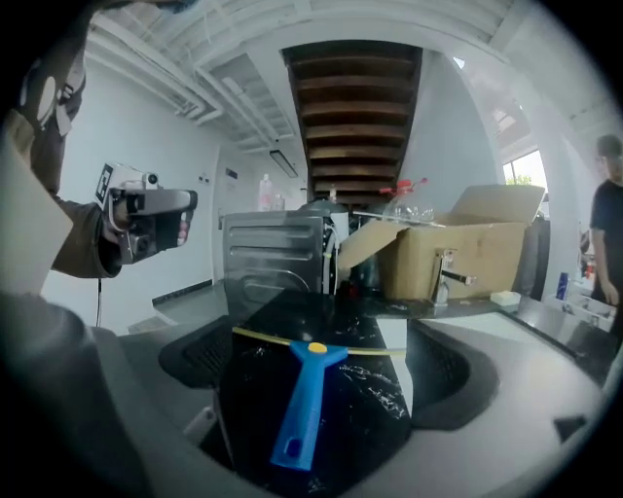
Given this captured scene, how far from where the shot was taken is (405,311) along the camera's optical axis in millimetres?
334

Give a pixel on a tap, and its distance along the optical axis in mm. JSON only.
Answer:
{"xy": [443, 278], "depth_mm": 337}

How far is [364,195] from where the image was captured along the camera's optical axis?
230.0cm

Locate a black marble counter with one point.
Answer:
[369,388]

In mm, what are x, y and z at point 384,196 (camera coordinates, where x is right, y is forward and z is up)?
(1218, 2220, 842)

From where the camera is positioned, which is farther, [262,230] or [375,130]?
[375,130]

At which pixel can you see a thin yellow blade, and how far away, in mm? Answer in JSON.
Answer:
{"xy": [255, 337], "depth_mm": 226}

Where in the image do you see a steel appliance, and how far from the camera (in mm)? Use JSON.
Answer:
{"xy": [273, 255], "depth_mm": 624}

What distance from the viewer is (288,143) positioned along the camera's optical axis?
7.478ft

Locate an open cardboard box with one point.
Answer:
(458, 255)

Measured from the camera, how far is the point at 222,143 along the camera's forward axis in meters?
1.808

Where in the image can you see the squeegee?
(300, 404)

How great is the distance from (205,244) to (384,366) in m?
2.253

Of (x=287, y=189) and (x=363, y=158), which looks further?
(x=287, y=189)

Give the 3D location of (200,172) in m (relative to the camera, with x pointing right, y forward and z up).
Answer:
(-1.489, 1.554, 1.001)

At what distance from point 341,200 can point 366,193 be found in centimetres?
44.6

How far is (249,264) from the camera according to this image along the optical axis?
0.648 meters

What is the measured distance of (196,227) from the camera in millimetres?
1610

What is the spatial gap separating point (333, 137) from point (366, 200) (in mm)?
1167

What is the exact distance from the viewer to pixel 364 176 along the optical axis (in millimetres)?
2013

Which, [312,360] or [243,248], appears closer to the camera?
[312,360]

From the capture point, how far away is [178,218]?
164mm

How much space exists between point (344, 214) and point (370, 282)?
0.714m
